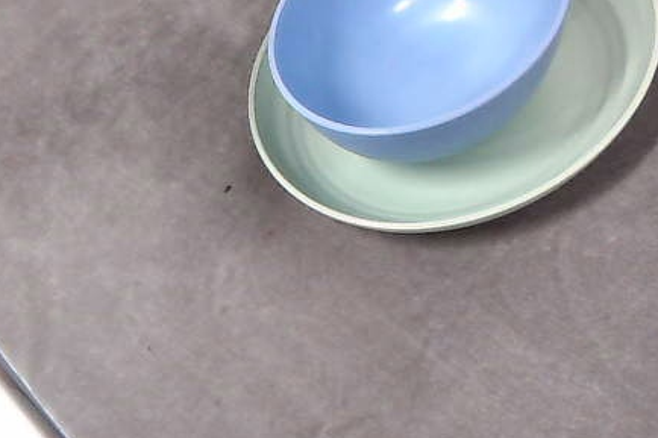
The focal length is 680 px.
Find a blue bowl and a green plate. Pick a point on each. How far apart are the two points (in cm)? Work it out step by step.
Blue bowl: at (407, 58), depth ≈ 36.6 cm
Green plate: at (592, 90), depth ≈ 31.6 cm
Difference in the image plane ≈ 8.6 cm
Depth difference = 36.6 - 31.6 = 5.0 cm
Straight-line distance = √(difference in the image plane² + depth difference²) = √(8.6² + 5.0²) = 9.9 cm
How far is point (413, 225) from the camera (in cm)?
30.8
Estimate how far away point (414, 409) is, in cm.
29.4
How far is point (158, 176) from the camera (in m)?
0.398
